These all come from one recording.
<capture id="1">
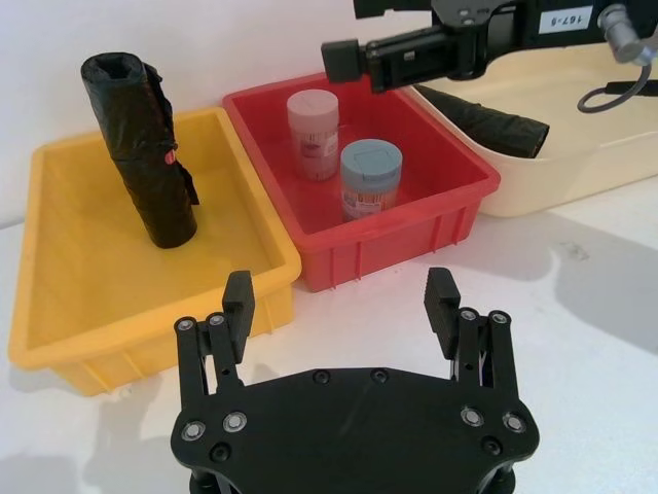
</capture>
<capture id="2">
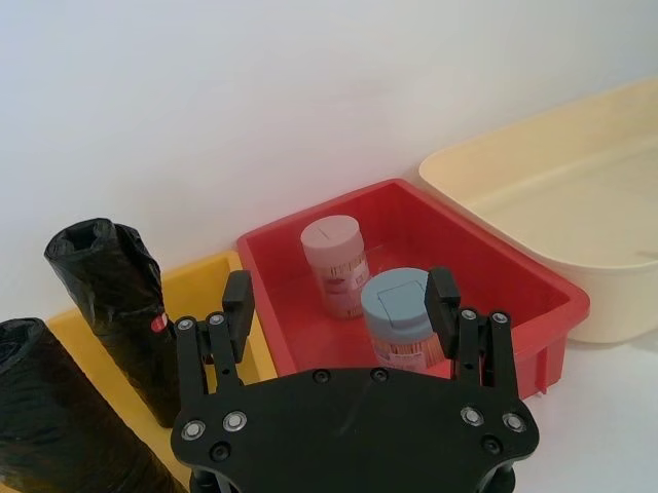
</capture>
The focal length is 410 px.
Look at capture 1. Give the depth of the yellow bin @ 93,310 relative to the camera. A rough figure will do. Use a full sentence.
The estimated depth of the yellow bin @ 93,310 from the camera is 33 centimetres.

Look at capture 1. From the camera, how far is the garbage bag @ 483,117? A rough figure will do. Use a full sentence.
The depth at the garbage bag @ 483,117 is 45 centimetres.

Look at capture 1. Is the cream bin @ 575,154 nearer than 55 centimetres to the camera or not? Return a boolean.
True

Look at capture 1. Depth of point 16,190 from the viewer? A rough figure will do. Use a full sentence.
Point 16,190 appears at a camera distance of 40 centimetres.

